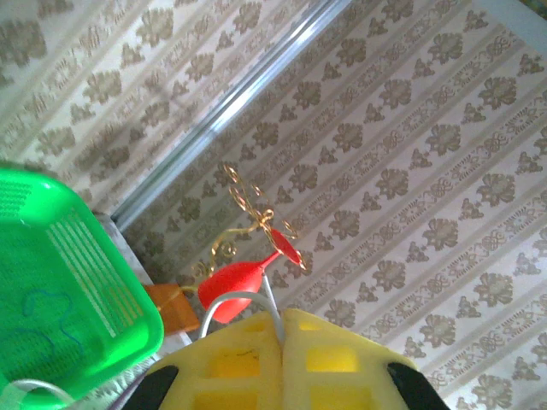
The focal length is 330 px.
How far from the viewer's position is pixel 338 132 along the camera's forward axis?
29.46 inches

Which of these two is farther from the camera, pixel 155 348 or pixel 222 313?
pixel 222 313

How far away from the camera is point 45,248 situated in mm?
599

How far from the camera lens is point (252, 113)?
81.0 centimetres

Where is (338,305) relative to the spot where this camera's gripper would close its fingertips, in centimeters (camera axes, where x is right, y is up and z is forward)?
(13.4, -18.3, 63.1)

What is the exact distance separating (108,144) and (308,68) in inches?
18.54

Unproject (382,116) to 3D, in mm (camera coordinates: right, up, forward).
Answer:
(231, 194, 723)

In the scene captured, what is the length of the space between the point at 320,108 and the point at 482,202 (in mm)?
394

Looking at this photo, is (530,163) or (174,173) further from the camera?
(174,173)

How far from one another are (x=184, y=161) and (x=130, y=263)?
279mm

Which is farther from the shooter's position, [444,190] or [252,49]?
[252,49]

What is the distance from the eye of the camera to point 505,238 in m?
0.641

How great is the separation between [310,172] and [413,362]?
1.483 ft

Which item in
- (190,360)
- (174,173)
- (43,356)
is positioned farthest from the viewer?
(174,173)

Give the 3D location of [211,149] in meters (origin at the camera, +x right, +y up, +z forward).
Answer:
(-0.163, 0.142, 0.837)

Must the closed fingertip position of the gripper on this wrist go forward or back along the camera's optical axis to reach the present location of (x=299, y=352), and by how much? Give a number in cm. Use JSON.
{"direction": "back", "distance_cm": 2.5}

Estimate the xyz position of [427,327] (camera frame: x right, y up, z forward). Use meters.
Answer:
(0.308, -0.248, 0.672)

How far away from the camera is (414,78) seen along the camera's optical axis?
2.321 ft

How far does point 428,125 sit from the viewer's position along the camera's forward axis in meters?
0.694

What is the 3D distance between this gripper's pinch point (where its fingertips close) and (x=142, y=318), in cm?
54.7

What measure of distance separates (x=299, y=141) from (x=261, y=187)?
140mm

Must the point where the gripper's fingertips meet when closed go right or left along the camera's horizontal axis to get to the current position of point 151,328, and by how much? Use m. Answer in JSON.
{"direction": "left", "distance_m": 0.209}

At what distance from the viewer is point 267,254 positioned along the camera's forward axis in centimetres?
77.7

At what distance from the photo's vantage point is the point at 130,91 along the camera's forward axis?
0.610 meters

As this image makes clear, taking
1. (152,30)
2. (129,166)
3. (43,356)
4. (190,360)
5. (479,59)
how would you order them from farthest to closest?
(129,166) → (479,59) → (152,30) → (43,356) → (190,360)

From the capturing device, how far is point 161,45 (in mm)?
575
